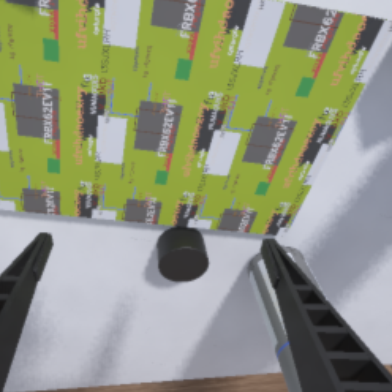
The Euclidean distance from the book near (150, 92) to the cylinder near (182, 254) measures 13 cm.
The segment joining the point at (63, 274) and the point at (195, 329) has a length of 17 cm.
The scene depth at the cylinder near (182, 254) is 27 cm.
The depth of the book near (150, 92) is 20 cm.
With the point at (294, 160) set to zero depth, the point at (195, 329) sits at 13 cm.
